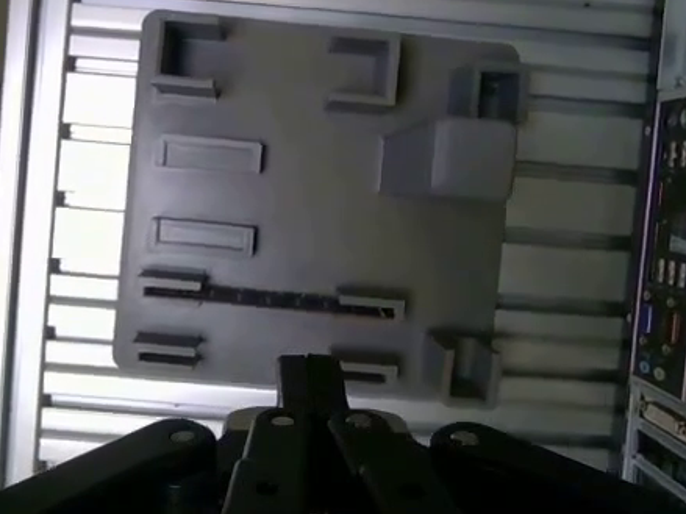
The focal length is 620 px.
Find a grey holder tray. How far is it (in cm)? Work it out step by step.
Location: (321, 183)
Opposite edges: (128, 190), (503, 226)
Size in the image = sqrt((503 - 128)^2 + (226 - 190)^2) = 377 px
Real size: about 21.5 cm
Distance = focal length * real size / size in the image = 620 * 21.5 / 377 = 35.4 cm
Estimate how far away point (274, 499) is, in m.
0.088
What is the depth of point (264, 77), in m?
0.351
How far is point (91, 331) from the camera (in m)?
0.360
